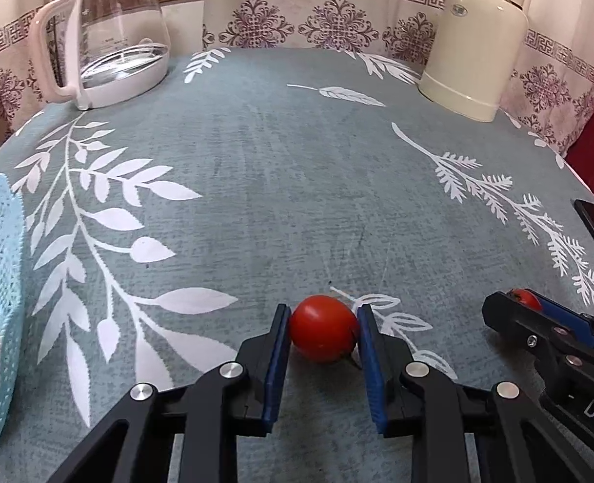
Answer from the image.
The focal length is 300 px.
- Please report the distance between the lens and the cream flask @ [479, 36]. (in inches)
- About 10.1in.
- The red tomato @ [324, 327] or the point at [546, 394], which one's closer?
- Pretty sure it's the point at [546, 394].
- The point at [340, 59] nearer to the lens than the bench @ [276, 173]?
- no
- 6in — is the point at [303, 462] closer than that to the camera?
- yes
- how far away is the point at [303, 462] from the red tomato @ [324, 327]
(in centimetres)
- Around 5.7cm.
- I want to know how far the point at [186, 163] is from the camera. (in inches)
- Estimated at 8.3in.
